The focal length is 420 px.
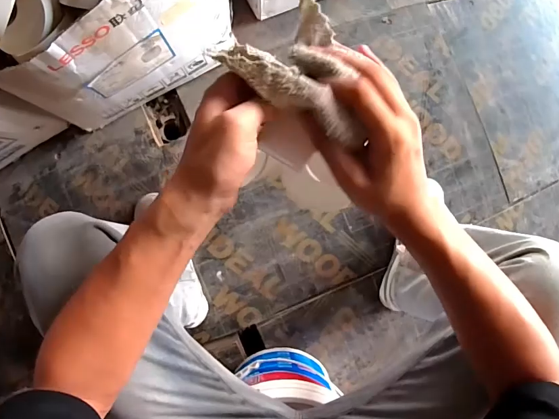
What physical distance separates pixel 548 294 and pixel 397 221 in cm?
18.8

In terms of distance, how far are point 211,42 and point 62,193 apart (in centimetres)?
44.3

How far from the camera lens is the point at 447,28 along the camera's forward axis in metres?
0.82

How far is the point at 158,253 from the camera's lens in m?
0.30

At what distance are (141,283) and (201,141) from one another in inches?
4.57

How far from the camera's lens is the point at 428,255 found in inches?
13.13

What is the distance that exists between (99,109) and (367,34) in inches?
22.11

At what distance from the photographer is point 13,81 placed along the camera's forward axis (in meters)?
0.46

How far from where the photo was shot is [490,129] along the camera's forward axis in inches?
32.78

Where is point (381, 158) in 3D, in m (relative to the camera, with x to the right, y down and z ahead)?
(0.077, -0.039, 0.305)

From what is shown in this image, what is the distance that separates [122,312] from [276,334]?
571mm

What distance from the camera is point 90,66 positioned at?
52.4 centimetres

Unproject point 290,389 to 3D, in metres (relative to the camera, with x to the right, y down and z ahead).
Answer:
(0.019, 0.270, 0.584)

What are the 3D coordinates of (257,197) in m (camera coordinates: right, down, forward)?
(-0.044, -0.024, 0.831)

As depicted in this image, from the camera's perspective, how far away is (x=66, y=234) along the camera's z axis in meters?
0.35

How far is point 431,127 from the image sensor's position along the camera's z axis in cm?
83.1

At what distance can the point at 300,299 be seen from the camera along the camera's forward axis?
2.713 ft
